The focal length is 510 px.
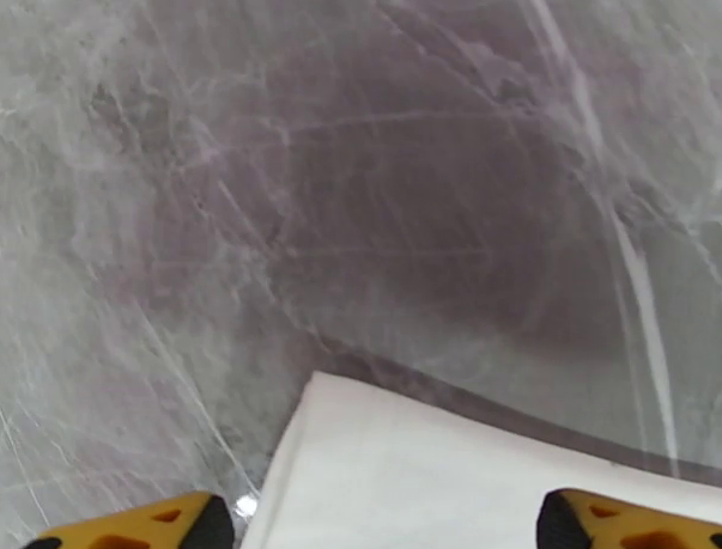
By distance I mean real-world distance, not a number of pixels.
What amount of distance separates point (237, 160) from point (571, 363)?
0.321 feet

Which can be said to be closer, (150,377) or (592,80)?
(592,80)

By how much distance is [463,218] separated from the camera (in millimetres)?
117

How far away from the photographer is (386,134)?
0.383 ft

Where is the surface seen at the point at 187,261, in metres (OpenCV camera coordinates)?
(-0.045, -0.003, 0.126)

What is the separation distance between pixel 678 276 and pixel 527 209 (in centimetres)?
4.6

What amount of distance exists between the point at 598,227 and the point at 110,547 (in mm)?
126

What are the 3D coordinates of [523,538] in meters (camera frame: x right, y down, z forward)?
(0.046, 0.077, 0.124)

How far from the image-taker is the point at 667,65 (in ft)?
0.35

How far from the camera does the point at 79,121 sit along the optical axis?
0.13 m

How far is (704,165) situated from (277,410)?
0.432ft

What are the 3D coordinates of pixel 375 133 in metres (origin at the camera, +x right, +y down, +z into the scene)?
(0.003, -0.033, 0.117)

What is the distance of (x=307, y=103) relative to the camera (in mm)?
118

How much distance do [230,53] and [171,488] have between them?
12.6cm

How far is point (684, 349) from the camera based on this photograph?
0.372 ft

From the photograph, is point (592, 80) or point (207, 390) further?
point (207, 390)

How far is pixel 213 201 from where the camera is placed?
0.404 feet

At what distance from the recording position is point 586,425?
0.390ft

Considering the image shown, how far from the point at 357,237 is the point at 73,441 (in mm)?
116

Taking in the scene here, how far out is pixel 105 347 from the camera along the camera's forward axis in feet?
0.43
